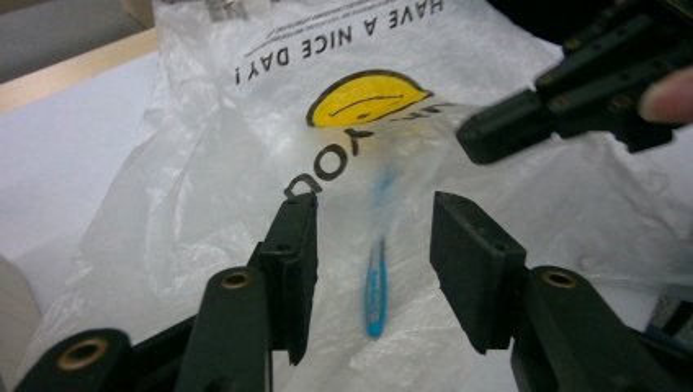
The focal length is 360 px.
Find the distance between the bag near x=245, y=123 and the camera.
(A) 18 cm
(B) 6 cm
(C) 33 cm
(D) 10 cm
C
Find the distance between point x=566, y=291 and the camera.
(A) 1 cm
(B) 6 cm
(C) 2 cm
(D) 3 cm
B
Find the distance between point x=218, y=289 and the camera.
(A) 5 cm
(B) 9 cm
(C) 7 cm
(D) 13 cm
C
Find the distance between the toothbrush near x=376, y=270 and the camera.
(A) 13 cm
(B) 44 cm
(C) 24 cm
(D) 7 cm
C
Find the distance between point x=76, y=98 and the camera.
(A) 22 cm
(B) 35 cm
B
Find the distance between point x=499, y=147 and the camera.
(A) 18 cm
(B) 42 cm
(C) 11 cm
(D) 27 cm
A
Ranking point x=409, y=350 and point x=492, y=72 by distance from the camera, which comes out farther?
(A) point x=409, y=350
(B) point x=492, y=72
B
Is point x=18, y=265 more than 10 cm from where the picture was taken?
(A) No
(B) Yes
B
